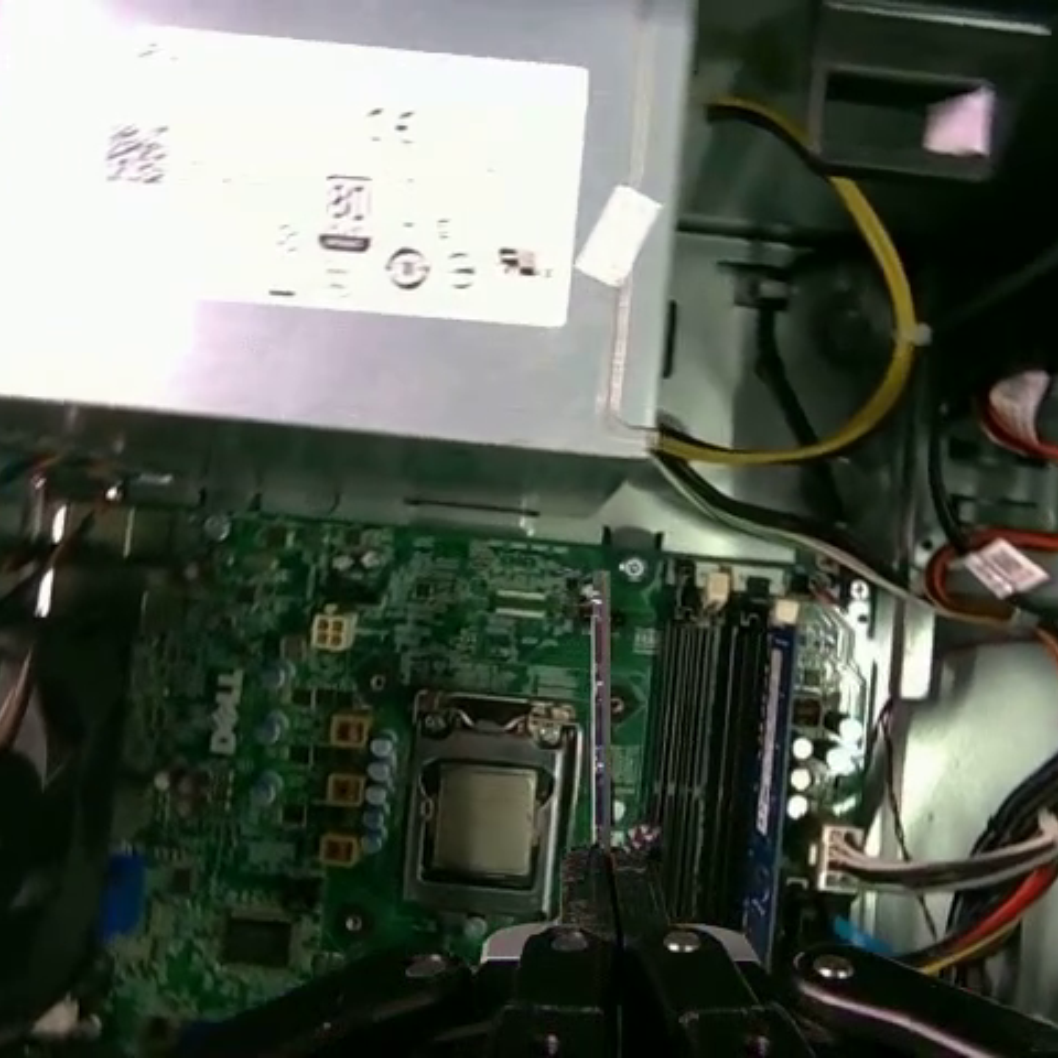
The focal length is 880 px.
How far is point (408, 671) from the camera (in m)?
0.277
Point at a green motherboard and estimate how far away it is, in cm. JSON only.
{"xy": [340, 673], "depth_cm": 27.6}
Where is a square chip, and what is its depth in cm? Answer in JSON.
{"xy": [486, 805], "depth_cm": 26.9}
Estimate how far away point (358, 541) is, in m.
0.278
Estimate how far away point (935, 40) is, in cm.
14.2
